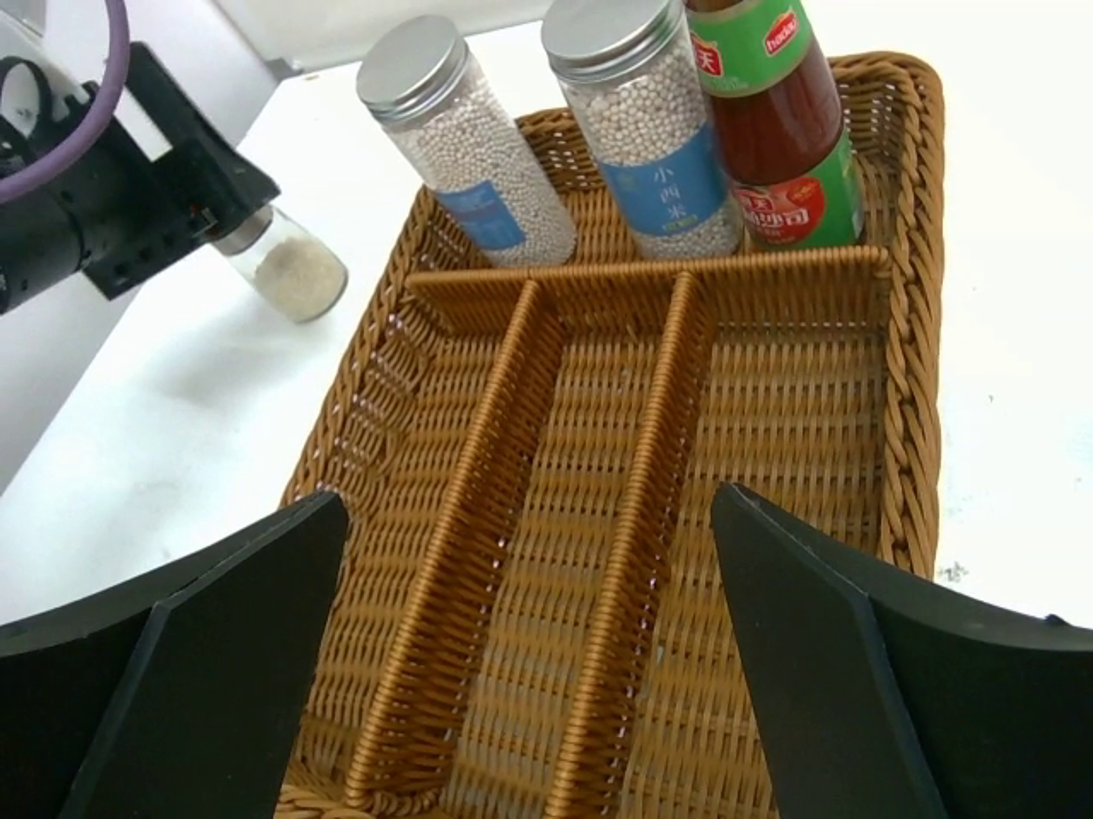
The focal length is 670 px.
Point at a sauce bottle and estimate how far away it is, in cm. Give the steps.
Location: (764, 72)
Opposite edges: (718, 136), (841, 101)
Apparent size = √((841 − 718)² + (136 − 101)²) = 128 px
Actual size ≈ 4.9 cm
Distance = focal length × actual size ÷ apparent size = 670 × 4.9 ÷ 128 = 25.6 cm
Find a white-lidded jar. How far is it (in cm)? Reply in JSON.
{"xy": [422, 86], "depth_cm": 30.3}
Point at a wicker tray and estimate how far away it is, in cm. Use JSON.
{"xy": [530, 434], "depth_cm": 35.4}
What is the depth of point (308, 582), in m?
0.125
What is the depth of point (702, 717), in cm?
26.4
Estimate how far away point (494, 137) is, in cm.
34.1
